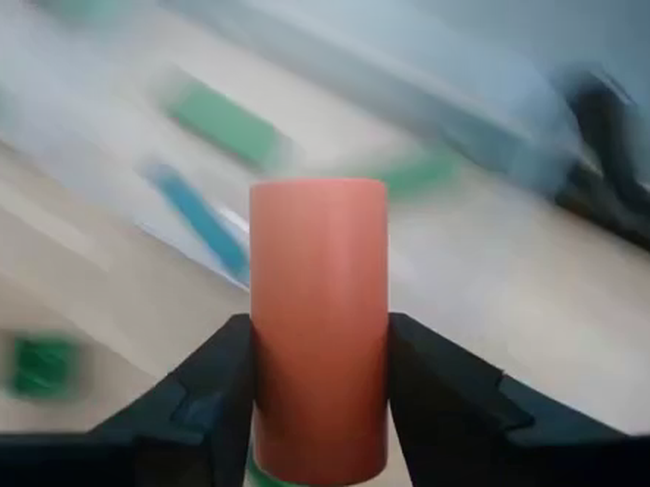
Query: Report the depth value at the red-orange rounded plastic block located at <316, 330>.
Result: 90mm.
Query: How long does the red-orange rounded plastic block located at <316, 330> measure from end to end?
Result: 59mm.
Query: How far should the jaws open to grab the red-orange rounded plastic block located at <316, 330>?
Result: 27mm.
